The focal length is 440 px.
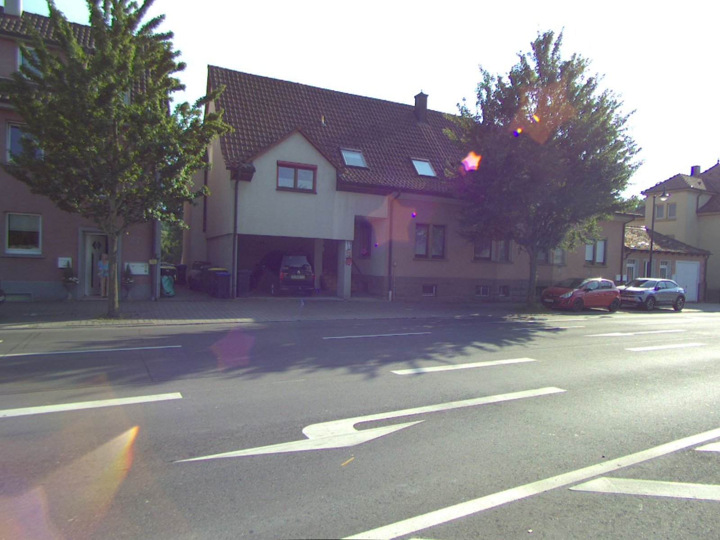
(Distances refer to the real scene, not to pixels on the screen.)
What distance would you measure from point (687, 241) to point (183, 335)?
40.1 m

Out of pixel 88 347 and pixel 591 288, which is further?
pixel 591 288

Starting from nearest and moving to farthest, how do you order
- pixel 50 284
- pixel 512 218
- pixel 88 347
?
pixel 88 347
pixel 50 284
pixel 512 218

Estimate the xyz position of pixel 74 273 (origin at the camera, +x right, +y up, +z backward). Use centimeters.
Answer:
(-948, -11, -1415)

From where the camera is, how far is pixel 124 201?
12097mm

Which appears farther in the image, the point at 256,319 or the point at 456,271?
the point at 456,271

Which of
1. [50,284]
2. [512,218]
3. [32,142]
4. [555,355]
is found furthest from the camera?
[512,218]

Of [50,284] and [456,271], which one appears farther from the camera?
[456,271]

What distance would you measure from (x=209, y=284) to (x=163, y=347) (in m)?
9.22

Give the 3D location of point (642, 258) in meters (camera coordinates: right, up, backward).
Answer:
(17.41, 0.68, -28.49)

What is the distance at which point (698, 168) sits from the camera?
132ft

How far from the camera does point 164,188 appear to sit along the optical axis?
12.3m

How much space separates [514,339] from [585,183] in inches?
384

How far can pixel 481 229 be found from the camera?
59.4 feet

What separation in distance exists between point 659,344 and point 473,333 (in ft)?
13.1

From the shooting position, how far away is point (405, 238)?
20.2m

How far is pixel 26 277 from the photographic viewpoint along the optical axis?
533 inches

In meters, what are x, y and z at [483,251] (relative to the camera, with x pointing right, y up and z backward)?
(6.16, 0.89, -22.68)

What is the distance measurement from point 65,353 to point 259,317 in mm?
6041

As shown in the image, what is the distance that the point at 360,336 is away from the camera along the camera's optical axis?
32.6 feet

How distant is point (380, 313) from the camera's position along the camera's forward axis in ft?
49.3

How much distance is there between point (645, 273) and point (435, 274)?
1510 cm

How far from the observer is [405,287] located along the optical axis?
66.8 ft
